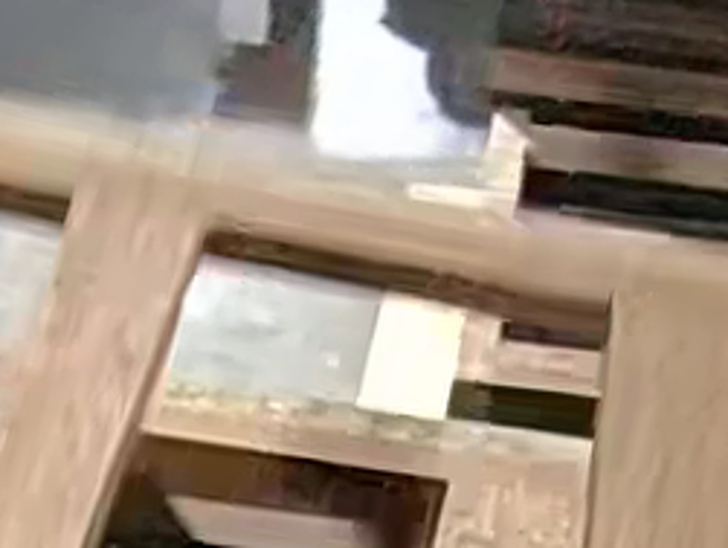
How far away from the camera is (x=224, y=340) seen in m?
2.31

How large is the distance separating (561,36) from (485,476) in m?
0.96

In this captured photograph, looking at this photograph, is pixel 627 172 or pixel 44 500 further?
pixel 627 172

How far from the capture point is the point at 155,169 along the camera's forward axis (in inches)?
21.98

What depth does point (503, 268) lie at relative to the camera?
1.842ft

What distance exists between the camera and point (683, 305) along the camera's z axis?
21.32 inches

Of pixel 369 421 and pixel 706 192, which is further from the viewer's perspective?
pixel 706 192

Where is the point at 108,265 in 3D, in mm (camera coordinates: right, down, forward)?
(-74, -3, 529)

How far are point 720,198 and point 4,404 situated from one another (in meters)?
1.09

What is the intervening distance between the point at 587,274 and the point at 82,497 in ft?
0.56

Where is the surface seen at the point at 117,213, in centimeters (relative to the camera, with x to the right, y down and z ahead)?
(-7.4, -1.8, 54.4)

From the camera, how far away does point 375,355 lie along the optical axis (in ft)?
7.45

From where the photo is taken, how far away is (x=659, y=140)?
1528mm

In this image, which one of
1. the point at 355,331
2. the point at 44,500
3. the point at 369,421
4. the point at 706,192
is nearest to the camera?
the point at 44,500

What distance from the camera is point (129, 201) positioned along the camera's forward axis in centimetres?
54.6

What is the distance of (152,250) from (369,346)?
5.738 ft

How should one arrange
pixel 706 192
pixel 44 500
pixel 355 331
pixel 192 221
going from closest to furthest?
pixel 44 500 < pixel 192 221 < pixel 706 192 < pixel 355 331

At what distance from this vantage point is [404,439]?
65.9cm

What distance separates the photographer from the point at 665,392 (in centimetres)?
52.4

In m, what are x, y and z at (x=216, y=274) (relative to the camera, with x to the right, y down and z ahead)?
(-0.192, -0.001, 2.356)

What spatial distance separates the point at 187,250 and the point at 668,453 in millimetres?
153

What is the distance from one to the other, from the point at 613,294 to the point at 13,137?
0.19 m

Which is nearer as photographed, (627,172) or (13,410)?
(13,410)
